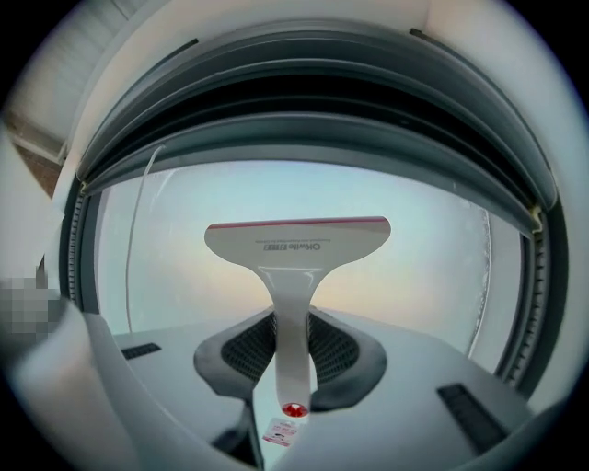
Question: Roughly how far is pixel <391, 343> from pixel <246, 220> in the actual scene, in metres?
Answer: ~0.197 m

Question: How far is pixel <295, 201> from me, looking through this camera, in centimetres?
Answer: ~12.6 cm

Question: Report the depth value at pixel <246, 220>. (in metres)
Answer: ~0.128 m

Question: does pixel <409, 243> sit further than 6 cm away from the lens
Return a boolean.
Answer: true

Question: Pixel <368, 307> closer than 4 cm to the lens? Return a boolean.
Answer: false

